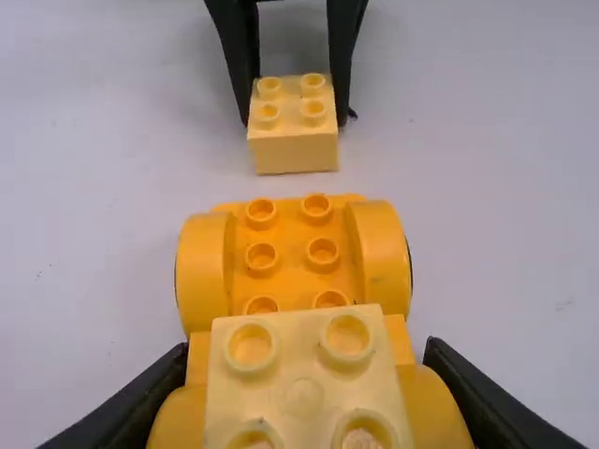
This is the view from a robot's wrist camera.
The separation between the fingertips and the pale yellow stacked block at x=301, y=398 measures 3.5 cm.
